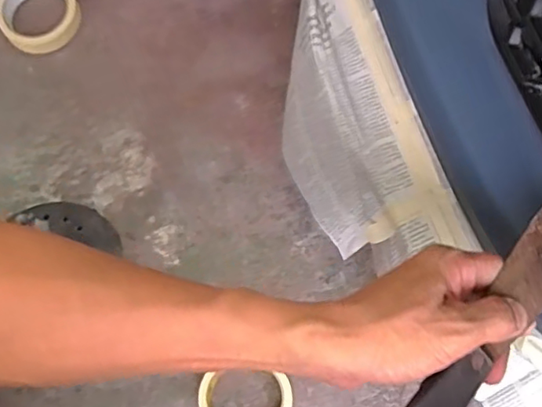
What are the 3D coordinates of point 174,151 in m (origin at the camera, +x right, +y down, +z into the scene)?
(-0.111, -0.055, 0.727)

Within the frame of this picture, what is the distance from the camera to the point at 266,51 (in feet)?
2.495

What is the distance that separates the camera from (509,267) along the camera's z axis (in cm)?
34.7

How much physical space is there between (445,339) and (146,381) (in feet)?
1.345

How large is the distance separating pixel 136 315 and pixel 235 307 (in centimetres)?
5.1

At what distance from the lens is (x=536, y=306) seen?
354mm

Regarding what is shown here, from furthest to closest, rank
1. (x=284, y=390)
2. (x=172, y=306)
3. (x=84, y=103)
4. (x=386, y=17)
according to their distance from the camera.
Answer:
(x=84, y=103), (x=284, y=390), (x=386, y=17), (x=172, y=306)

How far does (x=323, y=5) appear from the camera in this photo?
0.564 meters

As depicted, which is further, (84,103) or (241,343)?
(84,103)

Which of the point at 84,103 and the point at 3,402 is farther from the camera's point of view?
the point at 84,103

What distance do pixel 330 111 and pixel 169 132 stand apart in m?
0.270

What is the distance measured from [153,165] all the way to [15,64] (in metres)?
0.227

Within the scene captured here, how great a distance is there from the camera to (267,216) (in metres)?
0.680

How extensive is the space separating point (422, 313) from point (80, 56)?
62.5 centimetres

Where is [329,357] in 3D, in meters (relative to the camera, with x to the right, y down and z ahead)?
(0.032, 0.084, 0.306)

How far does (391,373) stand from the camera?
0.303 meters

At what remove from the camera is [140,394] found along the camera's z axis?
0.613m

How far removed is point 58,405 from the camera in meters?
0.620

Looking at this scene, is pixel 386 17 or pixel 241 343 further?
pixel 386 17

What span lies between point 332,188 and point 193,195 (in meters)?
0.210

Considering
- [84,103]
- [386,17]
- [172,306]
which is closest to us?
[172,306]

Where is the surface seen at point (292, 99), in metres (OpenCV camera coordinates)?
(0.023, -0.096, 0.596)

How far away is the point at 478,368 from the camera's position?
0.324 meters
